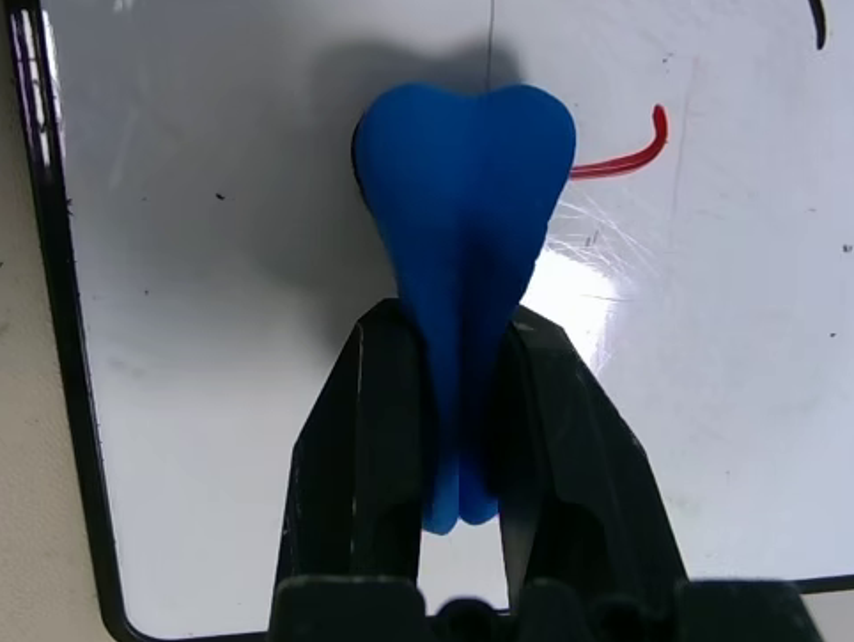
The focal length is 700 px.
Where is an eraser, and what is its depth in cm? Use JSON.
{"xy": [463, 206], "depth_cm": 10.8}
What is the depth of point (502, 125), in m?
0.108
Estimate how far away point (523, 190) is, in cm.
10.8
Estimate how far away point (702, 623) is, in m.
0.062
